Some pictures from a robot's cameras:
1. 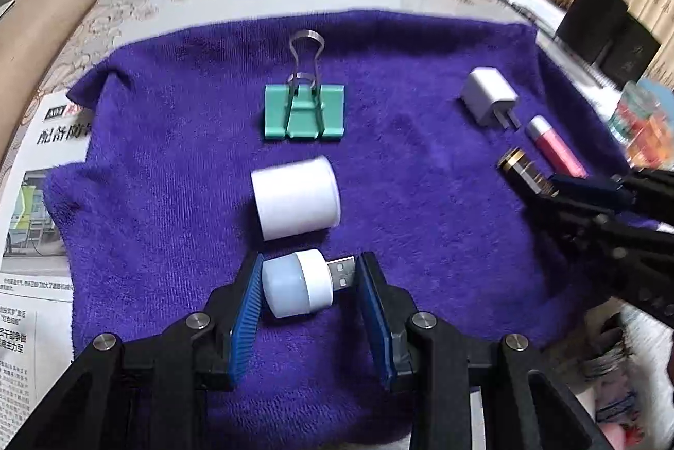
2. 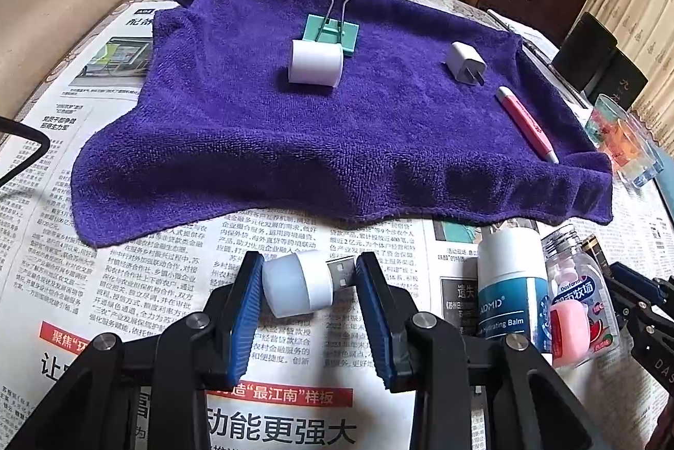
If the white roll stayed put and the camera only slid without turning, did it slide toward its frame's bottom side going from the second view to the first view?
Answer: no
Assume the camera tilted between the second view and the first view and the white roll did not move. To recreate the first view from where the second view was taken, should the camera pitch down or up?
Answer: up
